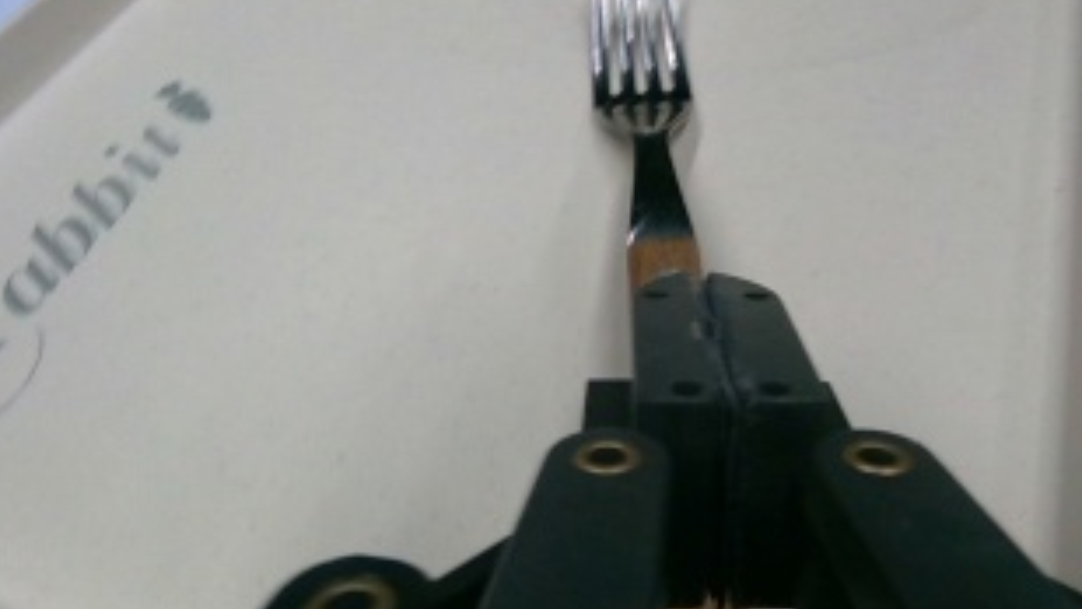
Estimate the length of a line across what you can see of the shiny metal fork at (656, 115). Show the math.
True size ≈ 1.9 cm
Edge pixels: (608, 119), (689, 114)
Size in pixels = √((689 - 608)² + (119 - 114)²) = 81 px
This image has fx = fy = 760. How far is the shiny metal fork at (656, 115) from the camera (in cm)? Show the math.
Depth = focal length · true size / size in pixels = 760 · 1.9 / 81 = 17.8 cm
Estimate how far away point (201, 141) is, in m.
0.184
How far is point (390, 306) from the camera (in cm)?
15.6
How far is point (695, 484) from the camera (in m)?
0.084
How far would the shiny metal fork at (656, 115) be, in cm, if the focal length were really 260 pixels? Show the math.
Depth = focal length · true size / size in pixels = 260 · 1.9 / 81 = 6.1 cm
